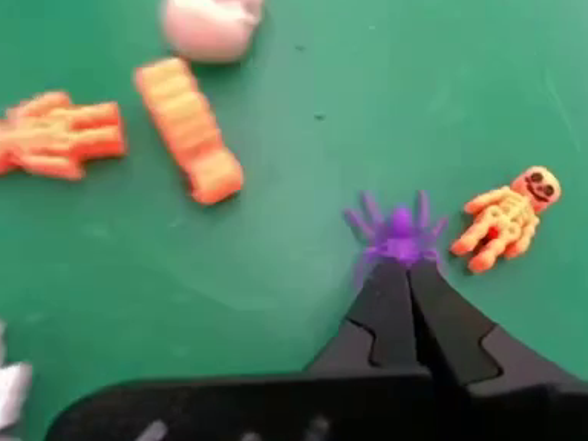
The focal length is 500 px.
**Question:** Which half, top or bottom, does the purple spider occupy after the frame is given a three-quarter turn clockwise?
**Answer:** top

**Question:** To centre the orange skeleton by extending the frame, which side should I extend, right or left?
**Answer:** right

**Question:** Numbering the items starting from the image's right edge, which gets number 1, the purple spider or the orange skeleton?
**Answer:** the orange skeleton

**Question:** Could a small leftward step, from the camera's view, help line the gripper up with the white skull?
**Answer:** yes

